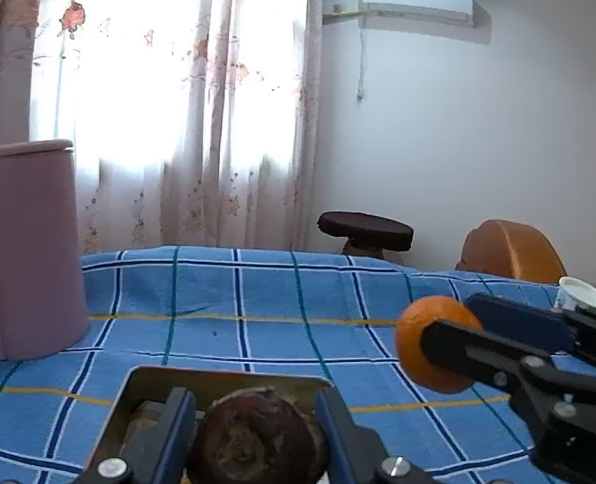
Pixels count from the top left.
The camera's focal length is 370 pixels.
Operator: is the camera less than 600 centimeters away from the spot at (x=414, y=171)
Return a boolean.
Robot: true
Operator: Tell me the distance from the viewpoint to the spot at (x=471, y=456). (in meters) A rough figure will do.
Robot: Roughly 0.23 meters.
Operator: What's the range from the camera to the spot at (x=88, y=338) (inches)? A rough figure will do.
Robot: About 13 inches.
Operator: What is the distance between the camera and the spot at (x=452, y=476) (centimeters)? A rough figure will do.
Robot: Roughly 21 centimeters.
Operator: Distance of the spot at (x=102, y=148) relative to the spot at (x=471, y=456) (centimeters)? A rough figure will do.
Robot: Roughly 122 centimeters in a straight line.
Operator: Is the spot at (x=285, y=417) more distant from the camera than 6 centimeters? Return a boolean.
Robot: true
